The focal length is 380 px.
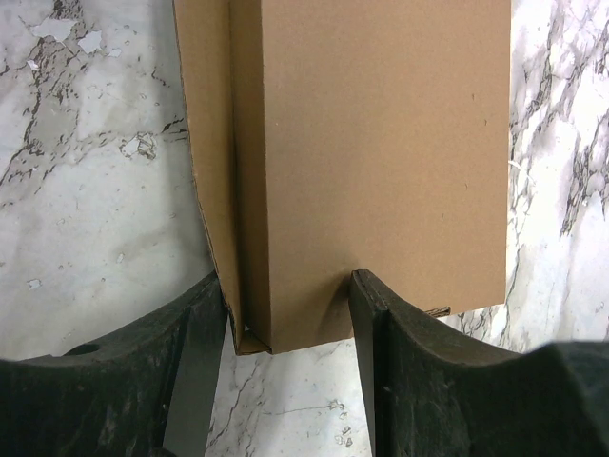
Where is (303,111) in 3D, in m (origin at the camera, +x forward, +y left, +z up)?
(0.133, 0.001, 0.042)

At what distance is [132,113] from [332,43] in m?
0.079

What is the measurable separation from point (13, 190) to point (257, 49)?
0.313 feet

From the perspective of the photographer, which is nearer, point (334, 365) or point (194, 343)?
point (194, 343)

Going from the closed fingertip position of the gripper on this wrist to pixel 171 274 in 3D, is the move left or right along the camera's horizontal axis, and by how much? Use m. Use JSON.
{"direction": "left", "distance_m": 0.047}

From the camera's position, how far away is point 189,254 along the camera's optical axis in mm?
152

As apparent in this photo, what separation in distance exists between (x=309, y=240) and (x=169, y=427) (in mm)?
77

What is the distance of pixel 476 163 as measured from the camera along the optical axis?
0.175 m

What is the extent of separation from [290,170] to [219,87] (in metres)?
0.043

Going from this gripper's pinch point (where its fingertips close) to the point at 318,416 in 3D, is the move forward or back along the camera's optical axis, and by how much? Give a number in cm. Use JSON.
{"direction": "forward", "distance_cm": 3.5}

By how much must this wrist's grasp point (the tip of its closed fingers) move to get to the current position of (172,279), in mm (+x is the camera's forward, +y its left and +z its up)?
(0, 47, -1)

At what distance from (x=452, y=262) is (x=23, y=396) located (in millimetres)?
165

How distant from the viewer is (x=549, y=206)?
255mm

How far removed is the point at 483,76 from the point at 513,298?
0.147 metres

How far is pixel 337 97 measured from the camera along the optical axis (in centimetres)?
13.9

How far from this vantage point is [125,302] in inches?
5.62

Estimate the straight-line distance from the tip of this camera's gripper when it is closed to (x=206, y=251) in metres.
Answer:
0.036

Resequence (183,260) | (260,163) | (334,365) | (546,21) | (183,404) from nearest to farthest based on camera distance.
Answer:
(183,404)
(260,163)
(183,260)
(334,365)
(546,21)

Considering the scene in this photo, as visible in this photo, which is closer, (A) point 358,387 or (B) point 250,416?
(B) point 250,416

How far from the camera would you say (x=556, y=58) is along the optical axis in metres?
0.247

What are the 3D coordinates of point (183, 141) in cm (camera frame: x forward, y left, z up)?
(14.8, 4.9, 3.5)

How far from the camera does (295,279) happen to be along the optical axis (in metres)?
0.138

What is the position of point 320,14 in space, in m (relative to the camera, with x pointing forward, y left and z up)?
(0.133, -0.005, 0.077)

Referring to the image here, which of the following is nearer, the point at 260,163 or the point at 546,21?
the point at 260,163

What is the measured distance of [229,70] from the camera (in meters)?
0.143

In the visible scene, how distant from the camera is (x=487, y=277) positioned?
0.185m

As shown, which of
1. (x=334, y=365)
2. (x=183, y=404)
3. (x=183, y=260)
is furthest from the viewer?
(x=334, y=365)
